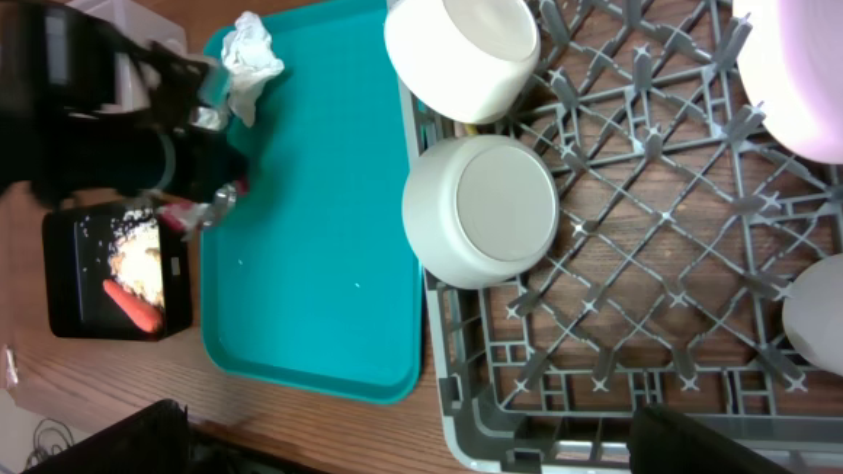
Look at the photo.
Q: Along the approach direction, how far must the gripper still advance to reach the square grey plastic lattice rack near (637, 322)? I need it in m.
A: 0.247 m
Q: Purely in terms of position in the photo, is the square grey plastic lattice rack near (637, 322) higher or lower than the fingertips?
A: Higher
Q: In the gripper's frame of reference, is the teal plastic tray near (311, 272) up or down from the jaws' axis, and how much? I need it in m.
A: 0.166 m down
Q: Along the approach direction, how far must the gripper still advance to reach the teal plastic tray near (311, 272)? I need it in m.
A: 0.396 m
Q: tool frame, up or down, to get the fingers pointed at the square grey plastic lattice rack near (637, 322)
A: Down
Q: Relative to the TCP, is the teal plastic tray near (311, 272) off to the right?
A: No
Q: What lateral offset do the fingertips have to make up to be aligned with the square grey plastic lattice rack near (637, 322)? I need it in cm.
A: 18.0 cm to the right
